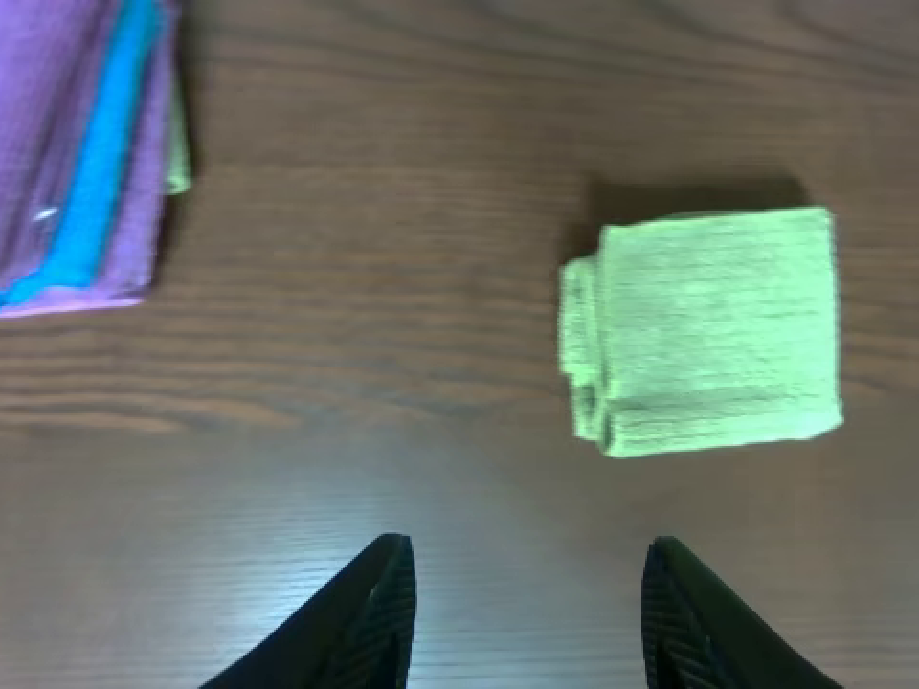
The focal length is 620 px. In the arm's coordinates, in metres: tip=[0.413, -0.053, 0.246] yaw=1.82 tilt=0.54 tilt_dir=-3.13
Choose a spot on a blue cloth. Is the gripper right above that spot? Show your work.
Blue cloth: pixel (69, 266)
Where the gripper would land: (457, 437)
Error right in the image: about -0.173 m
Error up in the image: about 0.079 m
Image right, in the arm's axes = (cos(yaw), sin(yaw)) = (cos(1.82), sin(1.82)) = (-0.247, 0.969)
Image up, in the arm's axes = (-sin(yaw), cos(yaw)) = (-0.969, -0.247)
Move = error right * image right + error up * image up = -0.173 * (-0.247, 0.969) + 0.079 * (-0.969, -0.247) = (-0.034, -0.187) m
Goal = tip + move = (0.413, -0.053) + (-0.034, -0.187) = (0.379, -0.240) m
Length of the move = sqrt((-0.034)^2 + (-0.187)^2) = 0.190 m
Lined up (within 0.02 m)? 0.190 >= 0.02, so no
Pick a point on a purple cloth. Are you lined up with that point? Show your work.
Purple cloth: pixel (2, 54)
Where the gripper would land: (457, 437)
Error right in the image: about -0.173 m
Error up in the image: about 0.148 m
Image right, in the arm's axes = (cos(yaw), sin(yaw)) = (cos(1.82), sin(1.82)) = (-0.247, 0.969)
Image up, in the arm's axes = (-sin(yaw), cos(yaw)) = (-0.969, -0.247)
Move = error right * image right + error up * image up = -0.173 * (-0.247, 0.969) + 0.148 * (-0.969, -0.247) = (-0.101, -0.204) m
Goal = tip + move = (0.413, -0.053) + (-0.101, -0.204) = (0.312, -0.257) m
Length of the move = sqrt((-0.101)^2 + (-0.204)^2) = 0.228 m
Lined up (within 0.02 m)? 0.228 >= 0.02, so no
